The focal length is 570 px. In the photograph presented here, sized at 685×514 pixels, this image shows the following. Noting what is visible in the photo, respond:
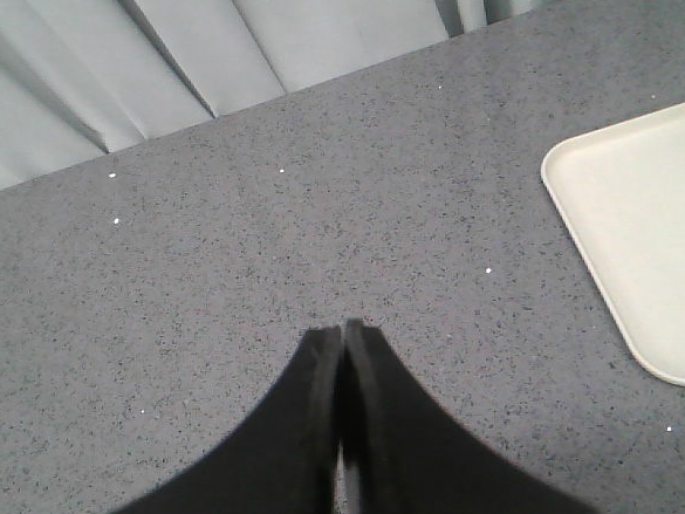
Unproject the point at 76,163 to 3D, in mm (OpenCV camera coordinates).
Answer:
(-323, -114, 697)

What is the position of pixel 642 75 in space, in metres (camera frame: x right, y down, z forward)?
(0.267, -0.162, 0.510)

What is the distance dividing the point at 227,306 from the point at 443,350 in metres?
0.194

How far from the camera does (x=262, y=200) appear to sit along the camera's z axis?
22.29 inches

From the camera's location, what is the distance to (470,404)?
1.289 feet

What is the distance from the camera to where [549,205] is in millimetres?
463

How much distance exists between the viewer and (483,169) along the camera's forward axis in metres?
0.505

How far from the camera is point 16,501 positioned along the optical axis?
457 millimetres

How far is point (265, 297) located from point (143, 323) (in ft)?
0.386

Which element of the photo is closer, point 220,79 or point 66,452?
point 66,452

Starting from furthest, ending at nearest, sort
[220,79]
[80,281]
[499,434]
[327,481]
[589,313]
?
[220,79]
[80,281]
[589,313]
[499,434]
[327,481]

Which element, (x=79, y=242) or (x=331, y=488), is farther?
(x=79, y=242)

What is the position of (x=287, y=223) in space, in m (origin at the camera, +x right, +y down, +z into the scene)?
(-0.052, -0.032, 0.539)

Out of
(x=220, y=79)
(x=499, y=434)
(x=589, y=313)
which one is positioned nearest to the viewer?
(x=499, y=434)

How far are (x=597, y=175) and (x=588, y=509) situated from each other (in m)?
0.450

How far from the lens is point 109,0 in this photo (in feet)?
1.759

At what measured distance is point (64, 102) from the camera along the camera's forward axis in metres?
0.628

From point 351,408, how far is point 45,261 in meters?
0.598

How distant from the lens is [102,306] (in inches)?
21.65

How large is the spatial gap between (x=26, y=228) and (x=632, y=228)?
61.3cm

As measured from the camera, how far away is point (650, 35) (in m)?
0.535

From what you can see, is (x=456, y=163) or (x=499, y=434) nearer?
(x=499, y=434)

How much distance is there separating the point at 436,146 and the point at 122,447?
370 mm
